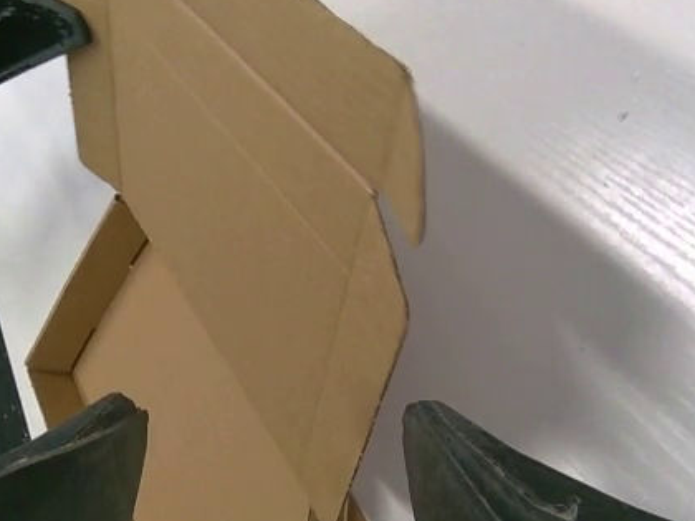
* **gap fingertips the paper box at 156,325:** 24 cm
